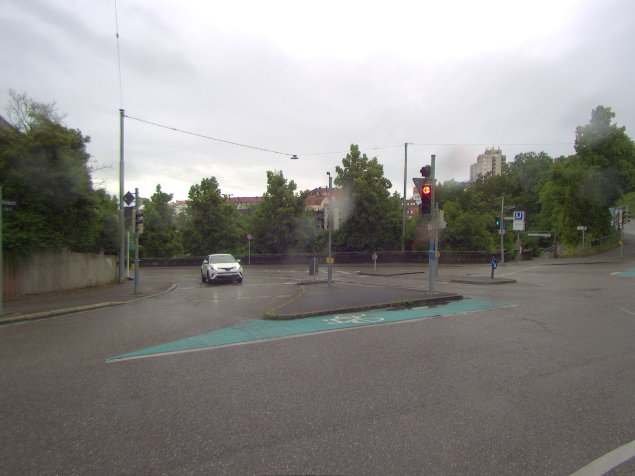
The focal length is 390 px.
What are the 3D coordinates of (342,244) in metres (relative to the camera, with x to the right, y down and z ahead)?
(2.28, 0.58, 36.35)

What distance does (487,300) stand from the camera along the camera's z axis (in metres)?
10.3

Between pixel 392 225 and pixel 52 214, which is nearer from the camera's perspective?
pixel 52 214

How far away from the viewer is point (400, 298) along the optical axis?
10.1 m

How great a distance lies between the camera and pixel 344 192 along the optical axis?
3528 cm

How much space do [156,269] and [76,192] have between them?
922 inches

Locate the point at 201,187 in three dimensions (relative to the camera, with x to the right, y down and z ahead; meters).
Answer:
(-13.53, -5.68, 45.35)

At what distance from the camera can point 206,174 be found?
45452 millimetres

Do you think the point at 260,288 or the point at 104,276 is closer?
the point at 260,288

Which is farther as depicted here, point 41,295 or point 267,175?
point 267,175

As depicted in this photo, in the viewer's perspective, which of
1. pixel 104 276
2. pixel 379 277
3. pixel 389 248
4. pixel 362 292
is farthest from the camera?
pixel 389 248

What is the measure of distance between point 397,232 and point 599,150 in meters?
18.2

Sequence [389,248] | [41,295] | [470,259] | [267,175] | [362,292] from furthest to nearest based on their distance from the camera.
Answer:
[267,175] > [389,248] > [470,259] > [41,295] > [362,292]

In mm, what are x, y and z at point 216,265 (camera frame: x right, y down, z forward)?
(-5156, 1366, 19761)

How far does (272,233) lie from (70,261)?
81.9ft

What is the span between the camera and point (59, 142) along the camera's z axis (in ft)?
42.4

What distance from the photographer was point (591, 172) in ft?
106

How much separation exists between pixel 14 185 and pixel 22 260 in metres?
2.66

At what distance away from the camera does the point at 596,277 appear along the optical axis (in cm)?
1558

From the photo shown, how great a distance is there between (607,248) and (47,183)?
3531 centimetres

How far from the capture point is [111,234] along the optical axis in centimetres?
1899

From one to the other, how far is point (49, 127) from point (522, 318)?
48.1 ft

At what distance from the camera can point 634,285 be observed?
12.9 metres
